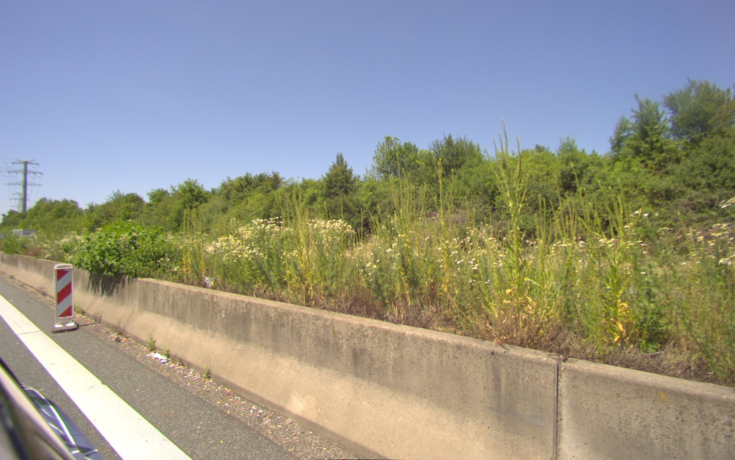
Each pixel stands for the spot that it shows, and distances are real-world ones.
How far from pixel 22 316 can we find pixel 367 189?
2922cm

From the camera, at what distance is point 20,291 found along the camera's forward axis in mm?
10578

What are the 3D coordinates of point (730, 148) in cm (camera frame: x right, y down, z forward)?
(1966, -413, 2035)

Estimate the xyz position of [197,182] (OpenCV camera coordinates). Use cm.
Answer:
(-2877, -791, 6686)

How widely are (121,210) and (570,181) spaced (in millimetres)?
78122

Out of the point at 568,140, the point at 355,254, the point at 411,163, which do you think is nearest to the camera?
the point at 355,254

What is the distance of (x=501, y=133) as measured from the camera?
2.54 metres

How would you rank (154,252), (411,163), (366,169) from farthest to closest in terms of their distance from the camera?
(366,169)
(411,163)
(154,252)

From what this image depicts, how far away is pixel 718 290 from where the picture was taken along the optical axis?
200 centimetres

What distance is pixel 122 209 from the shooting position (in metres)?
74.2

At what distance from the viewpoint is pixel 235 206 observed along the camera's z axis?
5290 cm

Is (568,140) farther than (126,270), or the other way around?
(568,140)

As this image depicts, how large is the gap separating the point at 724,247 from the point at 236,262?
4.59 meters

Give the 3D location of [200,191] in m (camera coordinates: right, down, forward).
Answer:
(-28.57, -6.42, 67.48)

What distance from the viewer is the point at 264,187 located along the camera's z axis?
46441 millimetres

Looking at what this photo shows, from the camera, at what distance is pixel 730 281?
227 centimetres

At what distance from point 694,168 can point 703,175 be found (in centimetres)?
60

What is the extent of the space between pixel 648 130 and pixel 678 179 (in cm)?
387

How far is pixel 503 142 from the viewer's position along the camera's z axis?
99.6 inches

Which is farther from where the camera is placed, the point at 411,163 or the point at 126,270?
the point at 411,163

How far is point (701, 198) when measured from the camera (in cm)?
1921

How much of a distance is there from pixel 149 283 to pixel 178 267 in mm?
619

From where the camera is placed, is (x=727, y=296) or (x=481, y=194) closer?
(x=727, y=296)
